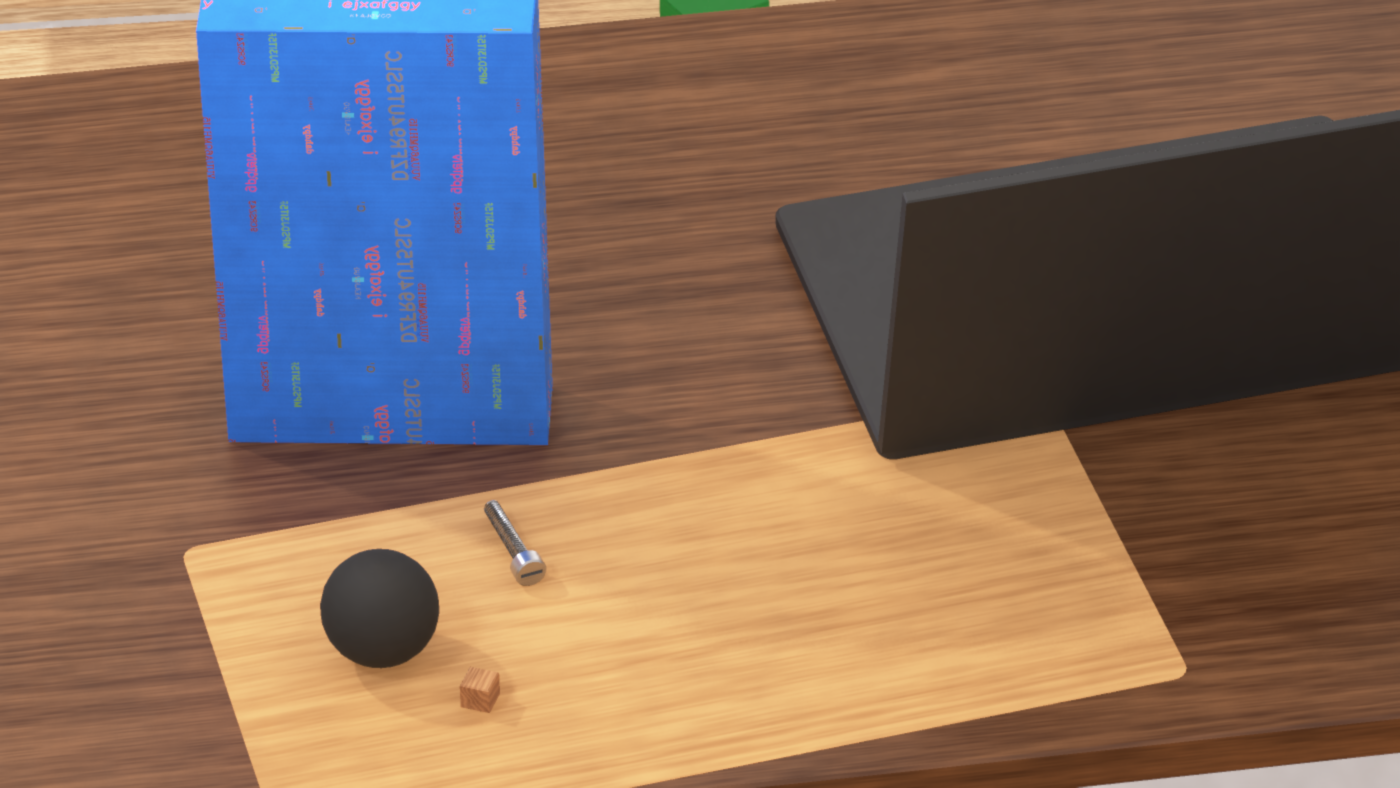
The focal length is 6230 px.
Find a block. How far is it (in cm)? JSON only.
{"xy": [479, 689], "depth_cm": 345.4}
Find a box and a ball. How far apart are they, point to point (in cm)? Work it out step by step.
Box: pixel (378, 219), depth ≈ 354.7 cm
Ball: pixel (379, 608), depth ≈ 345.0 cm
Offset across the image ≈ 21.8 cm
Depth offset = 354.7 - 345.0 = 9.7 cm
Straight-line distance = sqrt(offset across the image^2 + depth offset^2) = sqrt(21.8^2 + 9.7^2) = 23.9 cm
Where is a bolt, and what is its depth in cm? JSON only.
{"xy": [523, 558], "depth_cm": 353.8}
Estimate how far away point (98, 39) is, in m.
5.00
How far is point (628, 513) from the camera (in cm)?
359.7
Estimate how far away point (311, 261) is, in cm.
356.8
